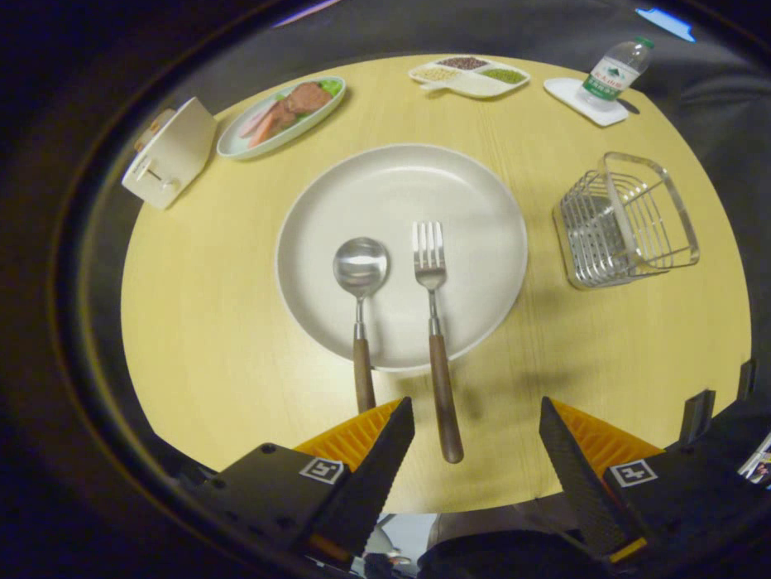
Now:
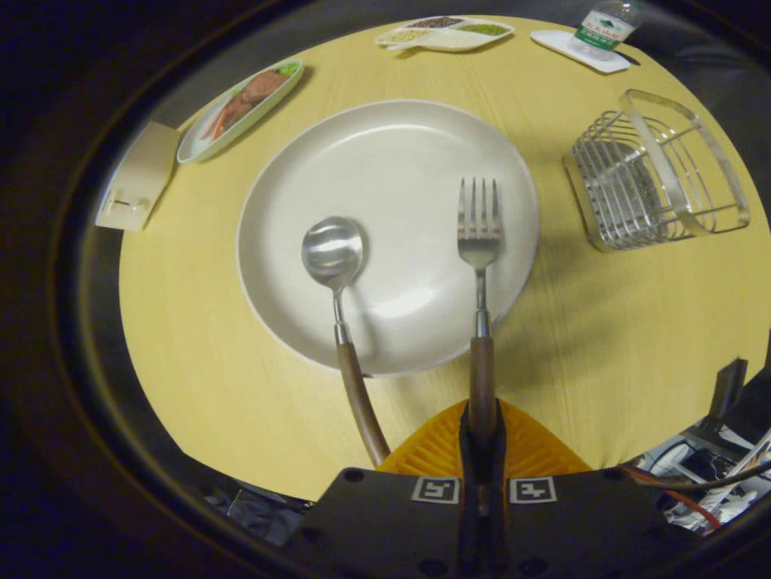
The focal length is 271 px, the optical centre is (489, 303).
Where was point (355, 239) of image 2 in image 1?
[381, 258]
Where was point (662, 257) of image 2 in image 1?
[633, 295]
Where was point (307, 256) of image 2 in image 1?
[338, 265]
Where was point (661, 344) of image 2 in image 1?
[628, 370]
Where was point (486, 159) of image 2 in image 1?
[491, 206]
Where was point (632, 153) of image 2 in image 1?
[609, 206]
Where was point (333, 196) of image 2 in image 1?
[364, 220]
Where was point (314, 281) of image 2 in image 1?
[341, 287]
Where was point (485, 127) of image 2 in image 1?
[494, 180]
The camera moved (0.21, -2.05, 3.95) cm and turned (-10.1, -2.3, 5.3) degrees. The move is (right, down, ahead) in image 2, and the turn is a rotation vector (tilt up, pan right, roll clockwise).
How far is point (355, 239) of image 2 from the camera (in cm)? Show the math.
Same point in image 1: (381, 258)
Lens distortion: too large to triangulate
Estimated depth ~ 15.3 cm
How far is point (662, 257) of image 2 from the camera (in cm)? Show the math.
Same point in image 1: (633, 295)
Lens distortion: too large to triangulate
Estimated depth ~ 20.5 cm
